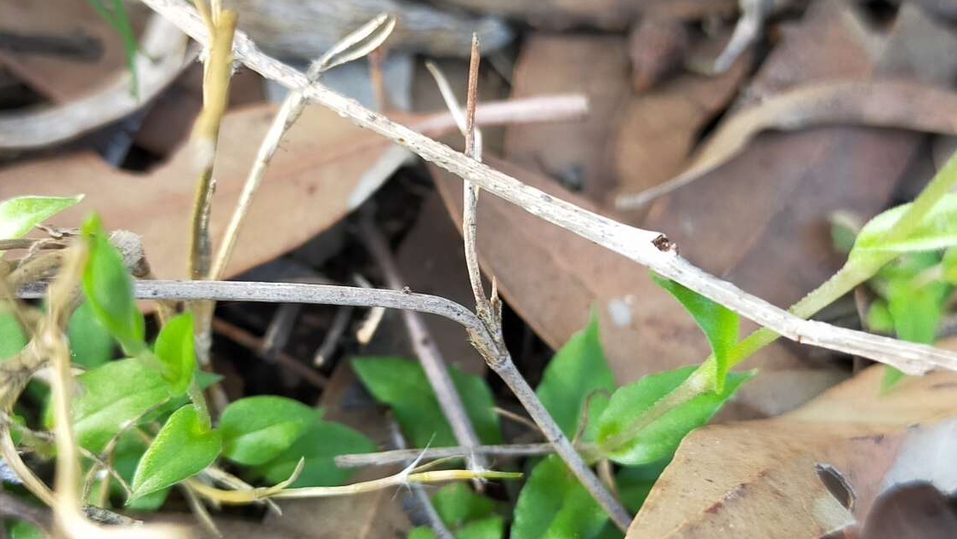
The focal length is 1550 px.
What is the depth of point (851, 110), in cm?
22.6
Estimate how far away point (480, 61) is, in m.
0.237
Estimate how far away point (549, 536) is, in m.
0.188
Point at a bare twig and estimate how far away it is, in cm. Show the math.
Position in the image: (425, 352)
Edges: (366, 220), (477, 471)
Apparent size = sqrt((477 - 366)**2 + (471 - 220)**2) = 274 px
True size ~ 3.6 cm
Distance = focal length * true size / apparent size = 1550 * 3.6 / 274 = 20.4 cm
